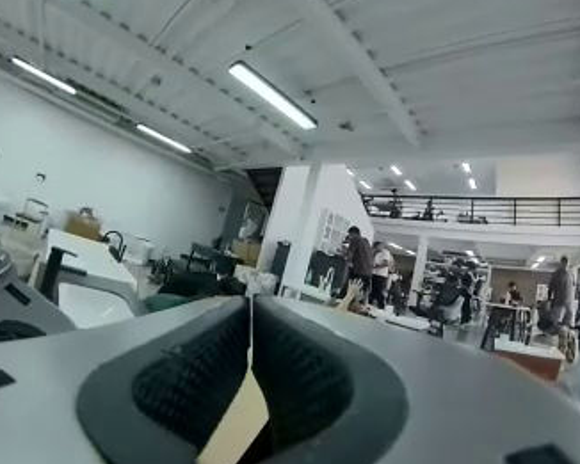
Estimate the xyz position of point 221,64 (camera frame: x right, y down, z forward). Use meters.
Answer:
(-0.862, -2.147, 2.947)

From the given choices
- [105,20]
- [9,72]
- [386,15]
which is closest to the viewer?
[386,15]

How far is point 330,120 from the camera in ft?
12.654

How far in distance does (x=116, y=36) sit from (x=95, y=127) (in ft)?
7.997

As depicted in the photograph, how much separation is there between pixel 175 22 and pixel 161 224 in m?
3.980

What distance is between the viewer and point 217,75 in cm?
320.6

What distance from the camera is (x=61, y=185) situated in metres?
4.056

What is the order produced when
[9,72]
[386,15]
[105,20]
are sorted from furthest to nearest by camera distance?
1. [9,72]
2. [105,20]
3. [386,15]

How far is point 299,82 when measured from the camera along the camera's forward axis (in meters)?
3.054

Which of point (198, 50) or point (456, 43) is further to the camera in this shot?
point (198, 50)

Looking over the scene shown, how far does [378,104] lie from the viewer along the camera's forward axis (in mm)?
3179

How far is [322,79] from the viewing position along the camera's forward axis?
2.894m

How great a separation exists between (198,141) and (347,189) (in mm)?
3250

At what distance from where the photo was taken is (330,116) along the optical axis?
12.246ft

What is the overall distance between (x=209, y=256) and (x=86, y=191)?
2769 millimetres

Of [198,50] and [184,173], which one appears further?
[184,173]

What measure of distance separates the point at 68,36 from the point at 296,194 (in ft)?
16.544

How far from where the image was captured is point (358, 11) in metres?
1.815

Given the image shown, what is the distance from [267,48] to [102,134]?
390.2cm

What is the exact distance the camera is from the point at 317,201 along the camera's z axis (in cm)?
515.0

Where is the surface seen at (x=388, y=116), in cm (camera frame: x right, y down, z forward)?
(140.8, -152.1, 342.1)

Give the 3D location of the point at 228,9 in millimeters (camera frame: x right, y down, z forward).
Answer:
(-555, -2149, 1990)

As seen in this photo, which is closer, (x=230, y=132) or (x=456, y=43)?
(x=456, y=43)
